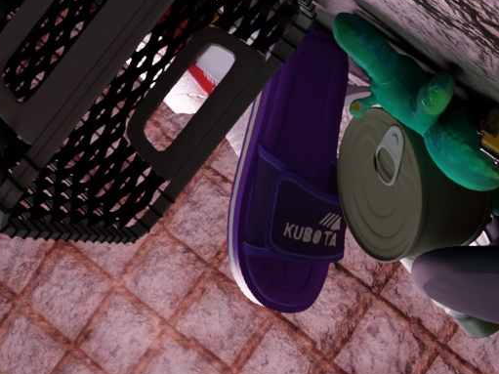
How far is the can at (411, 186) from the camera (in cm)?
74.7
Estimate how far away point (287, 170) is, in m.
0.78
